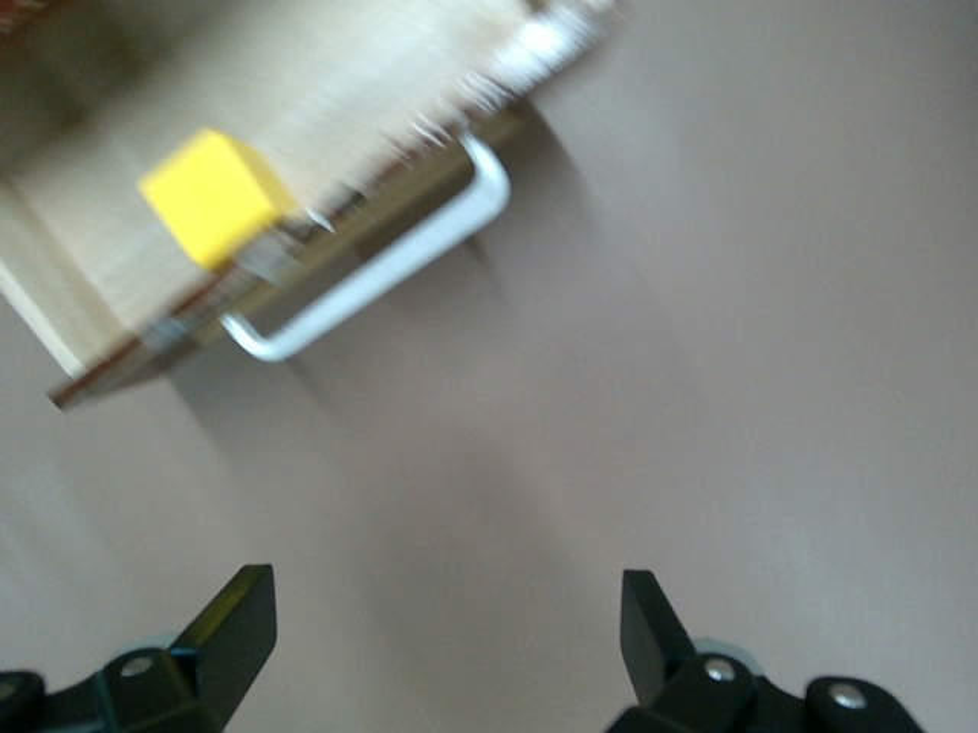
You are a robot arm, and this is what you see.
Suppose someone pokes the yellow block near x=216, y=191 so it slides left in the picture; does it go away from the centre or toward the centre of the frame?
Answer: Away from the centre.
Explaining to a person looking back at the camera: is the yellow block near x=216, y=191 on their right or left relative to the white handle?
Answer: Right.
